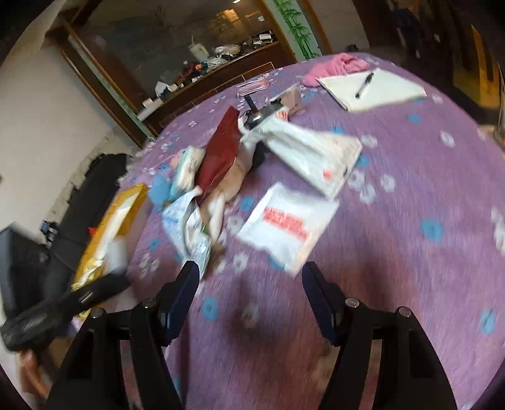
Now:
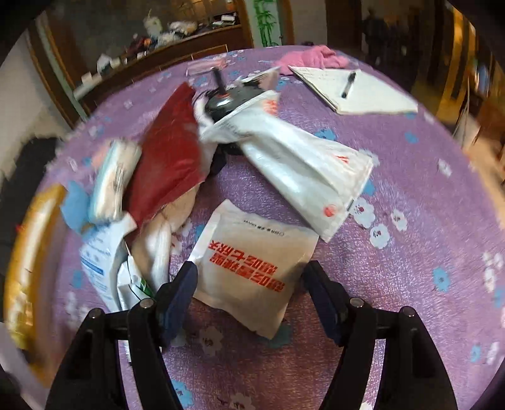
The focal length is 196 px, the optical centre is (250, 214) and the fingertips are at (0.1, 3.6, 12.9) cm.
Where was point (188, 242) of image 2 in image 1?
[236, 208]
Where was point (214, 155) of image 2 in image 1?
[254, 153]
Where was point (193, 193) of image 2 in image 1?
[239, 176]
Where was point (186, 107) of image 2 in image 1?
[233, 123]
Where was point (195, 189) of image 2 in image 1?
[242, 174]
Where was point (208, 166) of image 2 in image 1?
[250, 159]
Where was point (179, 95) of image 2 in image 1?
[228, 116]
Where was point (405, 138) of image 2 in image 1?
[408, 120]
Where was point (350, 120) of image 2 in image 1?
[358, 115]
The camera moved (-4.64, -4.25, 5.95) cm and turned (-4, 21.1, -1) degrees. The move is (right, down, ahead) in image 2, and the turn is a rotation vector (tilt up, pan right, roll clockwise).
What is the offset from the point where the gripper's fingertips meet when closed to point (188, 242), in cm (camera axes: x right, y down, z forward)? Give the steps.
In image 1: (236, 208)
Lens distortion: small
Corrected for the turn = (236, 208) rotated by (4, -21.1, 1) degrees = (158, 192)
Parallax in y = 192 - 242 = -50 px
Pixels from centre = 192 - 214 = -22 px
Depth = (focal length * move down - pixels from centre * move ahead) / parallax = (196 * (-4.25) - (-22) * 5.95) / (-50) = (-833 - (-130.9)) / (-50) = -702.1 / (-50) = 14.0 cm
Right of the camera ~ -4.6 cm
Down from the camera ~ 2.1 cm
From the fingertips = (right, down, depth) - fingertips = (-4.6, 2.1, 14.0) - (0.1, 3.6, 12.9) = (-4.7, -1.5, 1.1) cm
If I closed now, would that point be between the fingertips? maybe
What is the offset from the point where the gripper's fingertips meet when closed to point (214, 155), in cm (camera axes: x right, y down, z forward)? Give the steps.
In image 1: (254, 153)
Lens distortion: too large to triangulate
Depth ~ 16.0 cm
Right of the camera ~ -3.0 cm
Down from the camera ~ -5.0 cm
From the fingertips = (right, down, depth) - fingertips = (-3.0, -5.0, 16.0) - (0.1, 3.6, 12.9) = (-3.1, -8.6, 3.1) cm
If I closed now, would that point be between the fingertips? no
